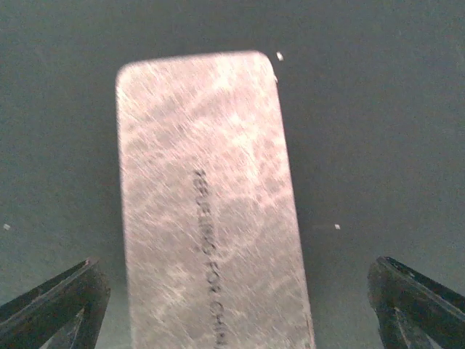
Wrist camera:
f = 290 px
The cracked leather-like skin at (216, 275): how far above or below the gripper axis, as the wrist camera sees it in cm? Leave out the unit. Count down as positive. 0.4
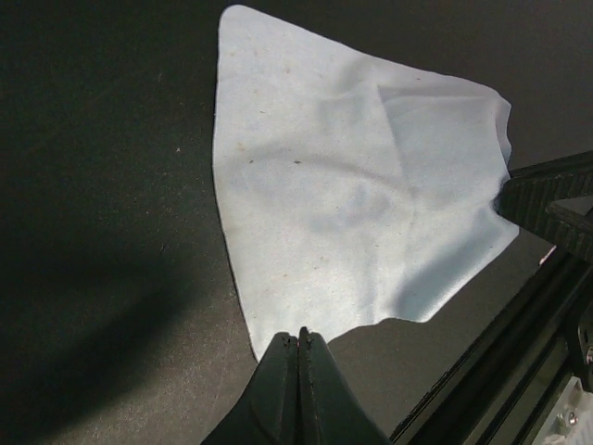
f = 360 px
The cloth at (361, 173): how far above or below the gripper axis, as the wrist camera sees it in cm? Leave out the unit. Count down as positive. -2.4
